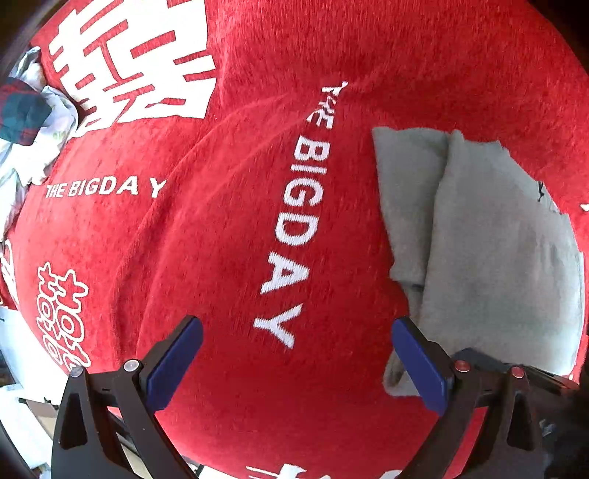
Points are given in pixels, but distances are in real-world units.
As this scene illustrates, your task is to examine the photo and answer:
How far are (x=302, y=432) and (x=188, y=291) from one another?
15.8cm

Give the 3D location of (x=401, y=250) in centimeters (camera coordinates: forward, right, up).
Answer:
(16.6, 8.2, 0.1)

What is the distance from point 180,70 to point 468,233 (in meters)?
0.390

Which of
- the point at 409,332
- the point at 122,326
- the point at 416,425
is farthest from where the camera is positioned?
the point at 122,326

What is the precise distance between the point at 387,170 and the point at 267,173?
0.110 metres

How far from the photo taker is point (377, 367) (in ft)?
0.511

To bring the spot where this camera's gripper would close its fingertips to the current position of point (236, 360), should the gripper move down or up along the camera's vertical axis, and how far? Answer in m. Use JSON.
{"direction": "down", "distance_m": 0.052}

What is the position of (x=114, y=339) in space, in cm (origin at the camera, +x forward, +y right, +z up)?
(17.5, -19.8, -9.5)

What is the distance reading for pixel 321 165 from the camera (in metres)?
0.201

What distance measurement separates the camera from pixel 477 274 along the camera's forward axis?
12.7 cm

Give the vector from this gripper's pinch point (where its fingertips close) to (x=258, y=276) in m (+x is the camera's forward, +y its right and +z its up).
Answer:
(0.047, -0.030, 0.015)

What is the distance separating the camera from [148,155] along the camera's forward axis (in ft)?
0.742

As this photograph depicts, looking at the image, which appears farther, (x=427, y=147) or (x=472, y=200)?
(x=427, y=147)

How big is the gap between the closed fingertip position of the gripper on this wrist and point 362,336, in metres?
0.067

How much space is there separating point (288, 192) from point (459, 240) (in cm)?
14.7

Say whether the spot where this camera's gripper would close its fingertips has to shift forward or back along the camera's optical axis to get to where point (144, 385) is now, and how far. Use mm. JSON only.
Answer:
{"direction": "back", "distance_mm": 75}

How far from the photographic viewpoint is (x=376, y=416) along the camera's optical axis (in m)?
0.147

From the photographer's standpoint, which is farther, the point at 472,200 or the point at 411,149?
the point at 411,149

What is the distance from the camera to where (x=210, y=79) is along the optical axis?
0.235 metres

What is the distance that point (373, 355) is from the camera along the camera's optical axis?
158mm

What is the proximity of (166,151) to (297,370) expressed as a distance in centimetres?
28.1

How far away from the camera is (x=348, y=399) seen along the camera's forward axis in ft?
0.497

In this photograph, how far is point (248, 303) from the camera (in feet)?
0.567

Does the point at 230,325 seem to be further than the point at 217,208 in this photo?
No

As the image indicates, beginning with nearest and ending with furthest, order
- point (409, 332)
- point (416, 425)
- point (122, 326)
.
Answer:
point (409, 332) < point (416, 425) < point (122, 326)

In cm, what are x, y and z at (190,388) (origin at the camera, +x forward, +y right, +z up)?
(16.0, -9.4, -12.2)

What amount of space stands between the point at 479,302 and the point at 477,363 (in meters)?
0.044
